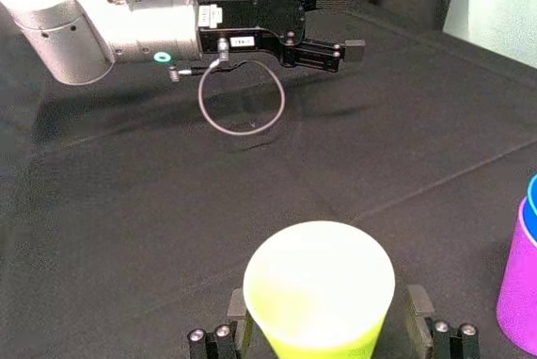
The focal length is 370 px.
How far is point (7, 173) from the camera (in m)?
0.38
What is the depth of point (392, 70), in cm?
49.3
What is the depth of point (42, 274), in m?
0.28
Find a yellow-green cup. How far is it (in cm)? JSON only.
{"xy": [321, 278], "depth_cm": 18.8}
